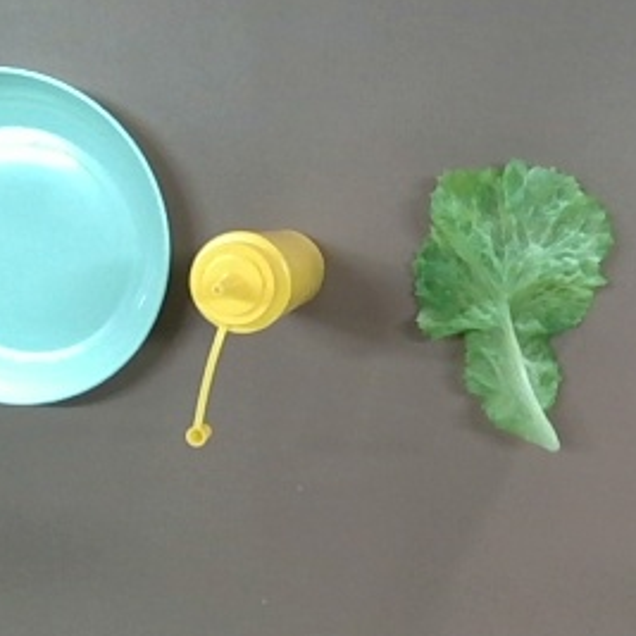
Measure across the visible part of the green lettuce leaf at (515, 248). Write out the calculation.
Actual size: about 14.1 cm
Endpoints: (474, 393), (539, 167)
Size in pixels = sqrt((539 - 474)^2 + (393 - 167)^2) = 235 px
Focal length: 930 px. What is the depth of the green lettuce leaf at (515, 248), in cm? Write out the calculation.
Distance from the camera = focal length * actual size / size in pixels = 930 * 14.1 / 235 = 55.8 cm
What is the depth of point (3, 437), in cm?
60.1
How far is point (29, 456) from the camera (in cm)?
60.3
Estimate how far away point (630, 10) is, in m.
0.533
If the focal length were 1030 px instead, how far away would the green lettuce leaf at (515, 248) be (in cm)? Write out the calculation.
Distance from the camera = focal length * actual size / size in pixels = 1030 * 14.1 / 235 = 61.8 cm
